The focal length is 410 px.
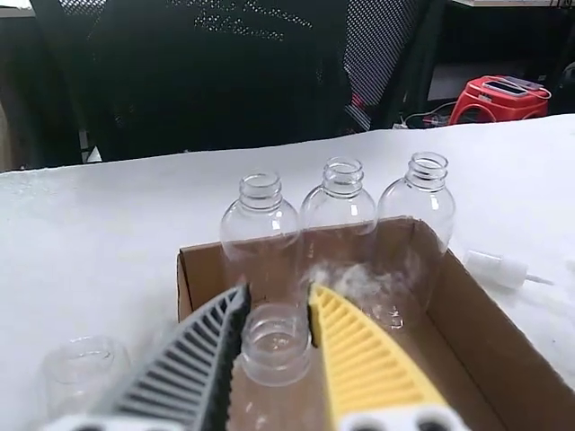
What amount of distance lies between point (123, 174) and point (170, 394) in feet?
1.300

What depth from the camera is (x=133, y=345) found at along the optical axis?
29.0cm

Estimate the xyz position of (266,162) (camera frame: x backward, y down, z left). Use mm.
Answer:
(-477, -59, 16)

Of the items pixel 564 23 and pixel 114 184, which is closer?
pixel 114 184

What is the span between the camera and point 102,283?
0.331 meters

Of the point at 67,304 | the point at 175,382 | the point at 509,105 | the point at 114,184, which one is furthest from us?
the point at 509,105

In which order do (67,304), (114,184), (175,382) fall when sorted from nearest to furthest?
(175,382) → (67,304) → (114,184)

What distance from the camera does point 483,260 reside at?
329 mm

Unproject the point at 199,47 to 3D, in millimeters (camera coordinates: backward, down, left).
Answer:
(-516, -209, 101)

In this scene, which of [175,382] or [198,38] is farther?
[198,38]

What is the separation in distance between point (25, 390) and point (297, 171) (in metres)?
0.318

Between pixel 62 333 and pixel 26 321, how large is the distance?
0.031 meters

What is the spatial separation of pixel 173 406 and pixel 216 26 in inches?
19.77

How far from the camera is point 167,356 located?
0.305 ft

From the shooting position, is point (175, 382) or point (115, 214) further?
point (115, 214)

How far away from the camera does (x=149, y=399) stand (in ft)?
0.272

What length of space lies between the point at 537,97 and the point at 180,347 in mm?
1512

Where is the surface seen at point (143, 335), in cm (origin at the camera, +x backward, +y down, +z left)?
(-29.6, 8.9, 9.9)

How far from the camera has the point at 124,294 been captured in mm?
324

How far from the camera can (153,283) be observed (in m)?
0.335

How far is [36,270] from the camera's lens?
33.6 centimetres

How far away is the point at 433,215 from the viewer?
251 mm

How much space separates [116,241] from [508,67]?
1965 millimetres
